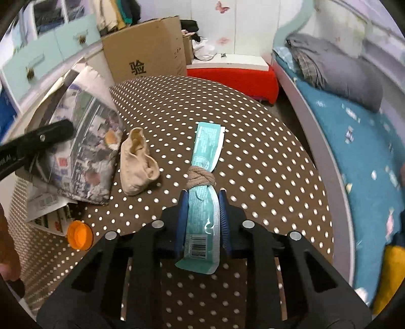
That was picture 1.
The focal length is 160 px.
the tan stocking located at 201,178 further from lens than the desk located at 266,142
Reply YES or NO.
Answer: NO
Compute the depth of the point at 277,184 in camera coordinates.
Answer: 5.3 in
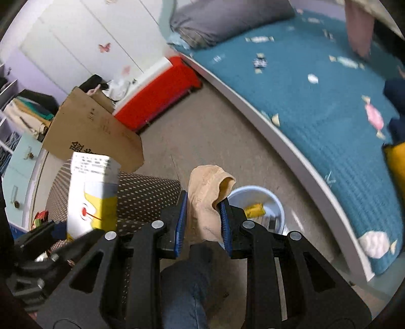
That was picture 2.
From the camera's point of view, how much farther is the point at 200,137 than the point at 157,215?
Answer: 29.6 in
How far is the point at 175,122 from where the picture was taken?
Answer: 51.6 in
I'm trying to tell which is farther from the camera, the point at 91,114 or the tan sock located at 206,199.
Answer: The point at 91,114
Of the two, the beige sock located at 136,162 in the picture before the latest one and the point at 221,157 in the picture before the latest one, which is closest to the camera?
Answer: The beige sock located at 136,162 in the picture before the latest one
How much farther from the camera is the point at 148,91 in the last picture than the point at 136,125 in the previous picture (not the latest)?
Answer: 38.8 in
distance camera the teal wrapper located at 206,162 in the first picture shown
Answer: 5.4 in
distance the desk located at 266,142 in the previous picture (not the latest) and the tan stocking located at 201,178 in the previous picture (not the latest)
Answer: 3.6 in
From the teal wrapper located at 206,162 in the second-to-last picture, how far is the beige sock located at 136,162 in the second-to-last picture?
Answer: 2.4 in
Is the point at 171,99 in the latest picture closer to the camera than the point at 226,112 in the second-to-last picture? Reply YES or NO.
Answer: NO
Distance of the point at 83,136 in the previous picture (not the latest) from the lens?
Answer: 4.7 in
